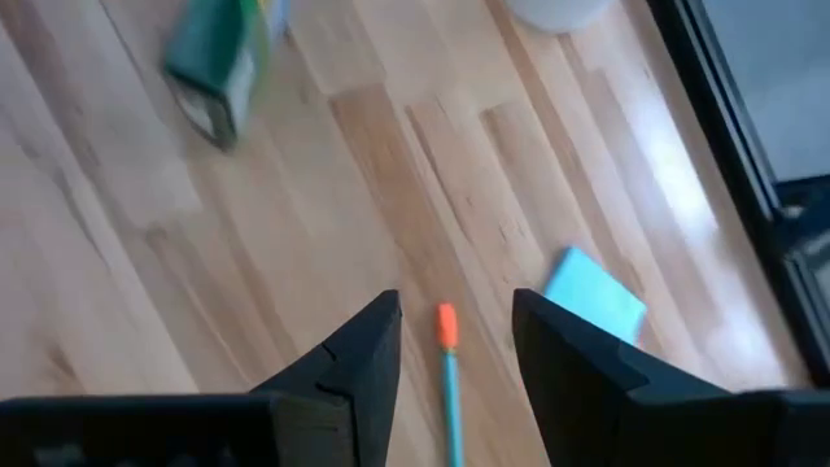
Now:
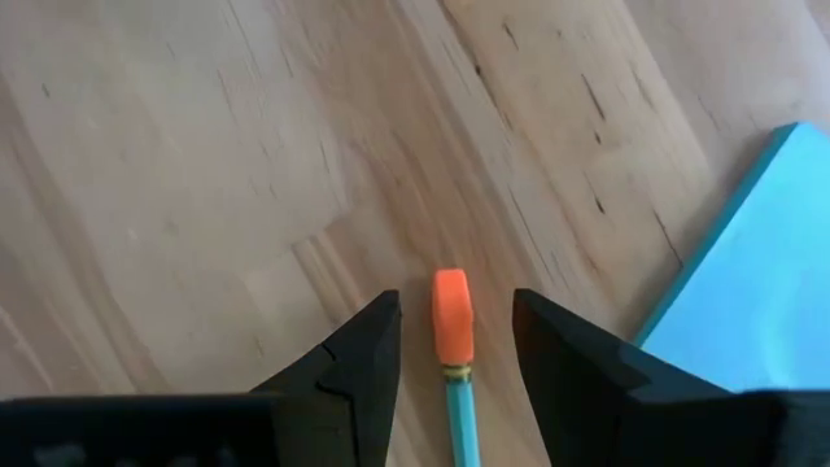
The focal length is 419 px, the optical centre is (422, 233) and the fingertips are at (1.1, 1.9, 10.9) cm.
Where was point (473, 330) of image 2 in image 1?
[453, 331]
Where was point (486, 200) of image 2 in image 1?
[457, 272]
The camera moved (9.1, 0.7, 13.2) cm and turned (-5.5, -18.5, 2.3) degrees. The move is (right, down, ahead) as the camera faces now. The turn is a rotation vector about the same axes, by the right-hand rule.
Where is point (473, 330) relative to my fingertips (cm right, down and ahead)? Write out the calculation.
Match in image 1: (453, 331)
Lens distortion: small
Corrected for the turn = (453, 331) rotated by (5.5, 18.5, -2.3) degrees = (599, 291)
Disparity in x = 599 - 473 = 126 px
Pixels from centre = 599 - 422 = 177 px
Depth = (focal length * move right - pixels from centre * move ahead) / disparity = (419 * 9.1 - 177 * 13.2) / 126 = (3812.9 - 2336.4) / 126 = 1476.5 / 126 = 11.7 cm
Right of the camera = (x - centre x) * depth / focal length = (473 - 422) * 11.7 / 419 = 1.4 cm
Down from the camera = (y - centre y) * depth / focal length = (330 - 233) * 11.7 / 419 = 2.7 cm
Offset = (right, down, depth) - fingertips = (1.4, 2.7, 11.7) - (1.1, 1.9, 10.9) = (0.3, 0.8, 0.8) cm
Between the fingers? maybe
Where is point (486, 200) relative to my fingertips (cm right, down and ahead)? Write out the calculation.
Match in image 1: (457, 272)
Lens distortion: small
Corrected for the turn = (457, 272) rotated by (5.5, 18.5, -2.3) degrees = (603, 228)
Disparity in x = 603 - 486 = 117 px
Pixels from centre = 603 - 422 = 181 px
Depth = (focal length * move right - pixels from centre * move ahead) / disparity = (419 * 9.1 - 181 * 13.2) / 117 = (3812.9 - 2389.2) / 117 = 1423.7 / 117 = 12.2 cm
Right of the camera = (x - centre x) * depth / focal length = (486 - 422) * 12.2 / 419 = 1.9 cm
Down from the camera = (y - centre y) * depth / focal length = (200 - 233) * 12.2 / 419 = -1.0 cm
Offset = (right, down, depth) - fingertips = (1.9, -1.0, 12.2) - (1.1, 1.9, 10.9) = (0.8, -2.9, 1.3) cm
Between the fingers? no
